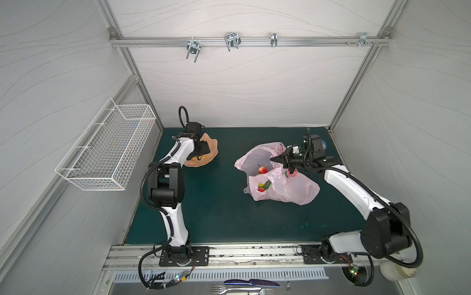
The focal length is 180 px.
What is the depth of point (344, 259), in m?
0.74
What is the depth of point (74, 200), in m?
0.62
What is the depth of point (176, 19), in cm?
78.2
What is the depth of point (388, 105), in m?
0.82
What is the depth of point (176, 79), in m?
1.00
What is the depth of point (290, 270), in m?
0.72
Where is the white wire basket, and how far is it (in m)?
(107, 155), 0.701 m
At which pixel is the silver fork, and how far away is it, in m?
(215, 289), 0.682 m
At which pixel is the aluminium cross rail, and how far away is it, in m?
(115, 42), 0.795 m
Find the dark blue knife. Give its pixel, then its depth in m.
(252, 282), 0.696 m
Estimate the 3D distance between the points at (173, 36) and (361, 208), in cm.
98.9
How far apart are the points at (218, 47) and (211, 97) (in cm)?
30.0
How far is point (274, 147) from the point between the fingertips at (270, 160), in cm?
9.1
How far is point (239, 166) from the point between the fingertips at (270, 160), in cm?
16.1
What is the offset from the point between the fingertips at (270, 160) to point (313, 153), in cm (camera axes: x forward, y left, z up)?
-15.4, -13.2, 3.7
